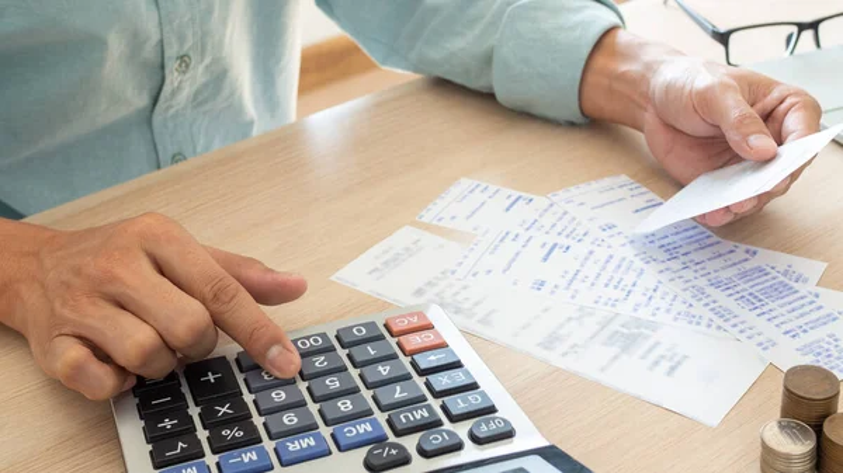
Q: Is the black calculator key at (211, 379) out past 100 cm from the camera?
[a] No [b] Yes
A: [a] No
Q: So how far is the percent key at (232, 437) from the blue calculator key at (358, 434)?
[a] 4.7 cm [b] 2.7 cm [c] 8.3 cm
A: [a] 4.7 cm
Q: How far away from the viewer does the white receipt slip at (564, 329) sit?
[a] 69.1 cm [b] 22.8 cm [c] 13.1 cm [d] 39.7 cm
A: [a] 69.1 cm
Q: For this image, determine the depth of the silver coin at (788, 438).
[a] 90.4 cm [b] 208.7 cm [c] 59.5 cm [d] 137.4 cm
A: [c] 59.5 cm
